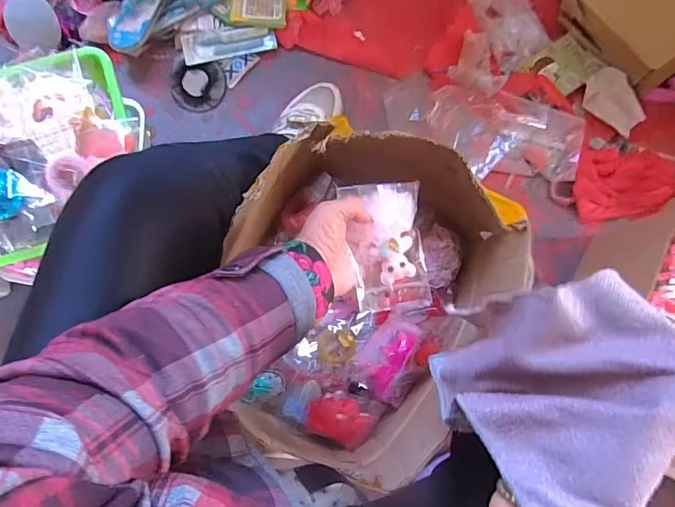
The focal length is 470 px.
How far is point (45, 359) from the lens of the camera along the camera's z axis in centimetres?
24.6

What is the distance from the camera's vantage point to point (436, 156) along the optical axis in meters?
0.577

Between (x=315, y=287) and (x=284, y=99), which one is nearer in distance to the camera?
(x=315, y=287)

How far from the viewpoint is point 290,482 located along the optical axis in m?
0.475

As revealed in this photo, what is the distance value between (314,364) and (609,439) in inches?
17.72

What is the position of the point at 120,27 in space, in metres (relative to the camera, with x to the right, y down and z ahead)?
(-0.361, -0.367, 0.774)

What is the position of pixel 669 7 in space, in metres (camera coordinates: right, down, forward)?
(0.524, -0.390, 0.877)

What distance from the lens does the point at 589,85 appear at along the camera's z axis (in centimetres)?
90.0

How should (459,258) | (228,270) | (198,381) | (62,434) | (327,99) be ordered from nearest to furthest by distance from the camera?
(62,434) → (198,381) → (228,270) → (459,258) → (327,99)

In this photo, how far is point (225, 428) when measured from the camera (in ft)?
1.395

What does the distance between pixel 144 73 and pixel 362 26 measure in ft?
1.292

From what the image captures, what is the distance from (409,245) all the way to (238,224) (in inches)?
7.47

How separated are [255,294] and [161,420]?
13.8 centimetres

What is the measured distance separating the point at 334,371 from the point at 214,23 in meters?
0.622

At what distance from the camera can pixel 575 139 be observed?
871 millimetres

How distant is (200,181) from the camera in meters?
0.417

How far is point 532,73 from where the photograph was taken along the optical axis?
2.963ft

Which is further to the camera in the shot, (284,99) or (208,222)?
(284,99)

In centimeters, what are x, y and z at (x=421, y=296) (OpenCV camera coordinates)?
(11.3, 6.3, 68.5)

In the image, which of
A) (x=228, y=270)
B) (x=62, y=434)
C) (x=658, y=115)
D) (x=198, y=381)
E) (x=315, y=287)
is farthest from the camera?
(x=658, y=115)

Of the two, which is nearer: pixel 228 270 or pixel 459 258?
pixel 228 270

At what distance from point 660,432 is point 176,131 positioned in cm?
76.7

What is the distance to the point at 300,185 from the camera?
2.387ft
